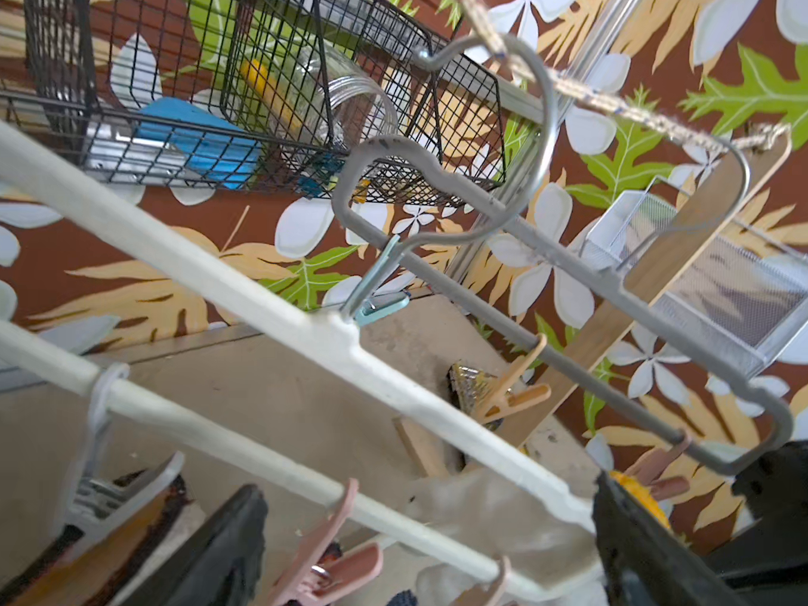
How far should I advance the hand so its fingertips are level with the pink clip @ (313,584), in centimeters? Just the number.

3.9

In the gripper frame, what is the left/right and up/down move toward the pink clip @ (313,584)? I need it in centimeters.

left by 5.4; down by 10.5

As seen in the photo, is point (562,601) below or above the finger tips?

below

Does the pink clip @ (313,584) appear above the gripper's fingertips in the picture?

no

